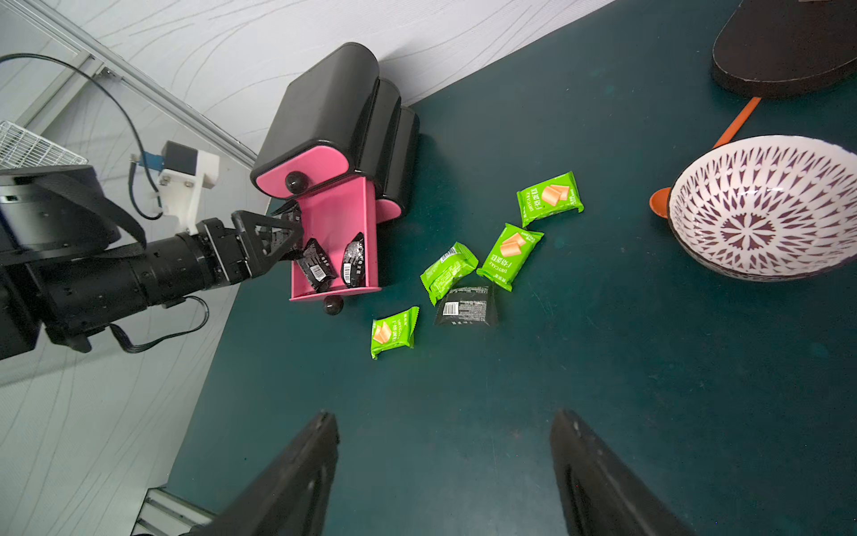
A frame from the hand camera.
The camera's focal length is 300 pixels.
the black packet at pixel <465, 306> left-right relation to gripper - Right.
lateral gap from the fingertips to the patterned white bowl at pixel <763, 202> - Right 28.1 cm.
the patterned white bowl along-axis offset from the fingertips - 19.3 cm.
